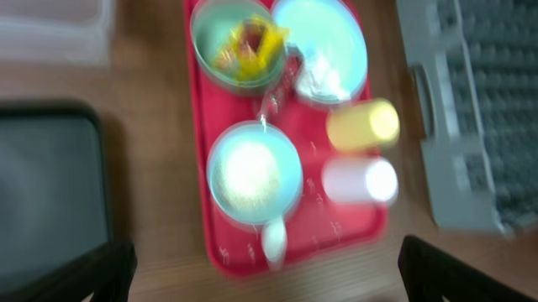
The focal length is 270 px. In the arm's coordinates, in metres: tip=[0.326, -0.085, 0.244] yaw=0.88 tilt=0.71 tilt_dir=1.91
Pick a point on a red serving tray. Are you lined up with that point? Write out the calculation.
Red serving tray: at (328, 226)
Where the gripper would land if it went straight down: (180, 206)
Offset right in the image ≈ 0.216 m
Offset up in the image ≈ -0.032 m
Image right, in the arm's axes = (cos(yaw), sin(yaw)) = (cos(0.88), sin(0.88)) = (0.637, 0.771)
Image up, in the arm's axes = (-sin(yaw), cos(yaw)) = (-0.771, 0.637)
Move = offset right · image right + offset up · image up = 0.216 · (0.637, 0.771) + (-0.032) · (-0.771, 0.637) = (0.162, 0.146) m
Target = tip + move = (0.326, -0.085) + (0.162, 0.146) = (0.488, 0.061) m
Length of the move = √(0.162² + 0.146²) = 0.218 m
Lined up (within 0.02 m)? 0.218 ≥ 0.02, so no
